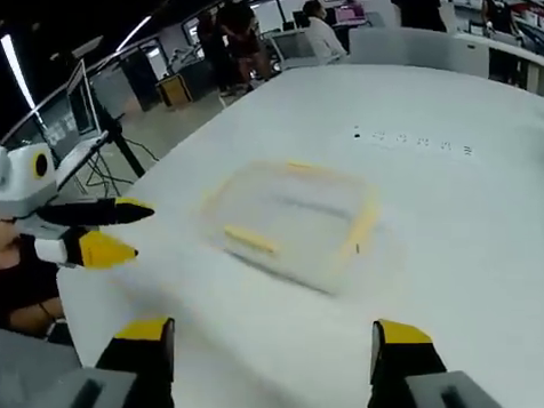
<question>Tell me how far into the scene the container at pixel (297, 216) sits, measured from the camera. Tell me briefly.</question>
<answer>The distance between the lens and the container at pixel (297, 216) is 12.4 inches.</answer>
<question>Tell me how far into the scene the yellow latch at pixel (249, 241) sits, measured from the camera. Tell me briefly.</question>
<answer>The distance between the lens and the yellow latch at pixel (249, 241) is 12.1 inches.</answer>
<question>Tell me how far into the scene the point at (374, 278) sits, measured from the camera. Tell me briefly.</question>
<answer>The distance between the lens and the point at (374, 278) is 8.7 inches.</answer>
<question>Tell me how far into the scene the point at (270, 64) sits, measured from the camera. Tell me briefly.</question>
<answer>The distance between the lens and the point at (270, 64) is 125.9 inches.</answer>
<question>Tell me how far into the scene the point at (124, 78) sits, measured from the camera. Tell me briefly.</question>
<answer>The distance between the lens and the point at (124, 78) is 172.9 inches.</answer>
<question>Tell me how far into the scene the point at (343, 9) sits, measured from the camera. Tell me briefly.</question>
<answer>The distance between the lens and the point at (343, 9) is 78.7 inches.</answer>
